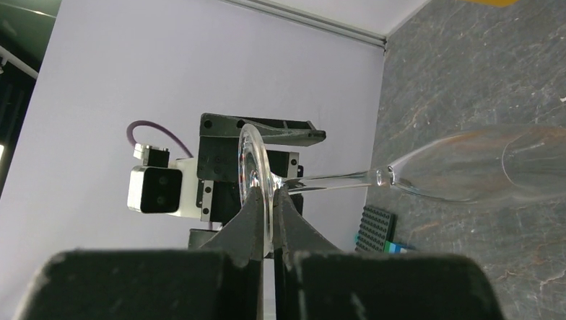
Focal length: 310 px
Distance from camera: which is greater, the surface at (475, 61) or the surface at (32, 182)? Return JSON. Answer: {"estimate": "surface at (32, 182)"}
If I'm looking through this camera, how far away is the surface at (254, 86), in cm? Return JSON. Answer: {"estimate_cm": 91.9}
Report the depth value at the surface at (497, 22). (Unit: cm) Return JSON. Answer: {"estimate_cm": 55.3}
